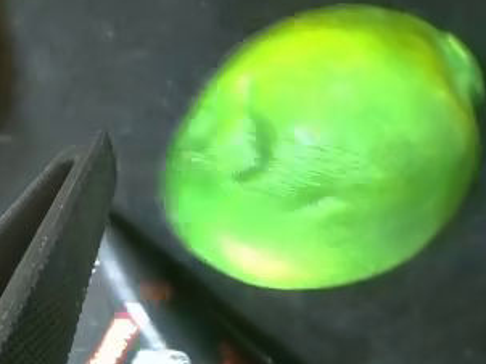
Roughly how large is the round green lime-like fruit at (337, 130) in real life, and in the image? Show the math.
Physical size: about 6.9 cm
Endpoints: (260, 286), (396, 12)
Apparent size = sqrt((396 - 260)^2 + (286 - 12)^2) = 306 px
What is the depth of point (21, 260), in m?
0.087
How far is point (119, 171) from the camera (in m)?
0.178
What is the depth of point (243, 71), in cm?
11.2
